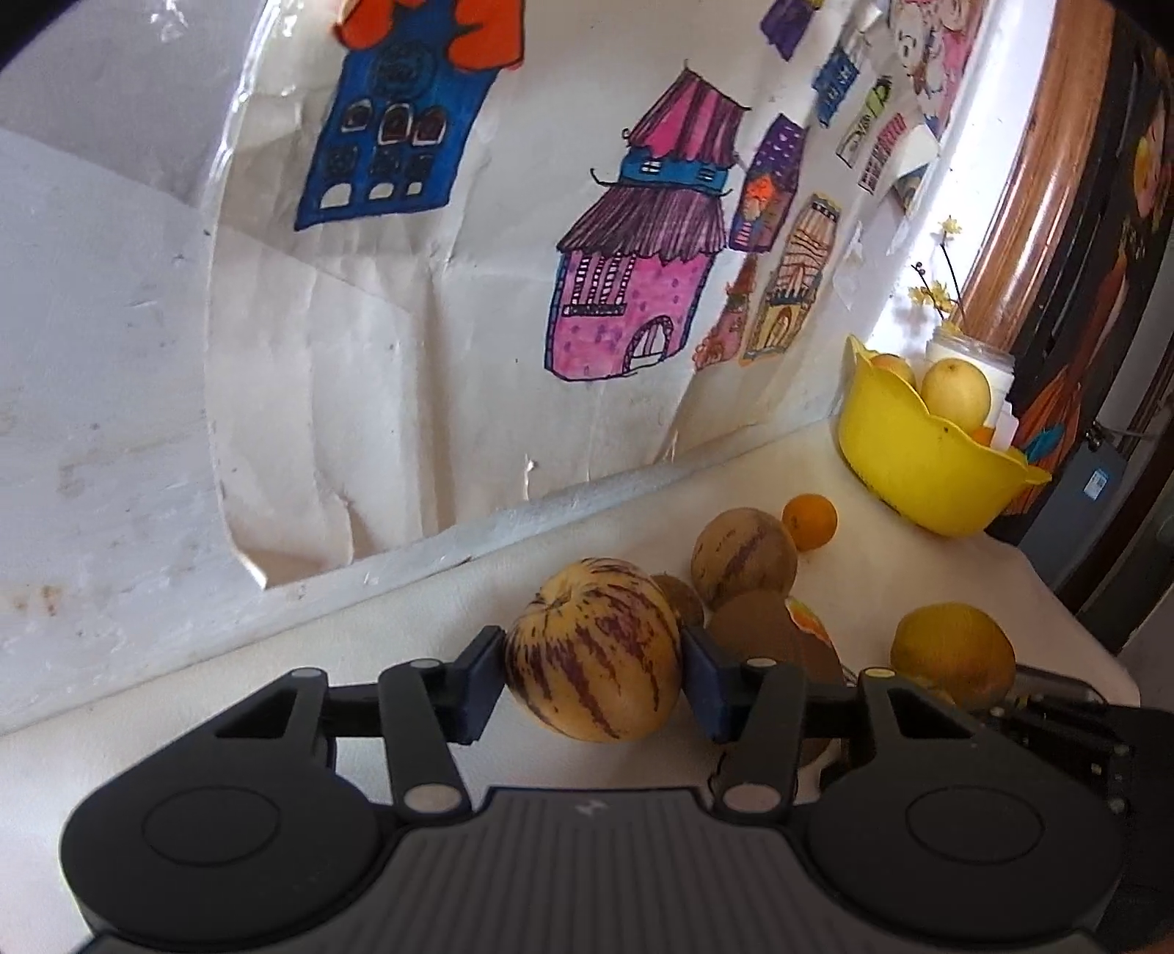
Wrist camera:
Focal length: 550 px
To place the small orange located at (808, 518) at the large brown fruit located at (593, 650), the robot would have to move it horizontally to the left in the image.
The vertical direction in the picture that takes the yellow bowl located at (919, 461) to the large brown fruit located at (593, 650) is down.
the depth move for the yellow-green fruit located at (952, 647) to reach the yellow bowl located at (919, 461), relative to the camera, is farther
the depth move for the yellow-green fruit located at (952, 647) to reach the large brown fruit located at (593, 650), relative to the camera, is closer
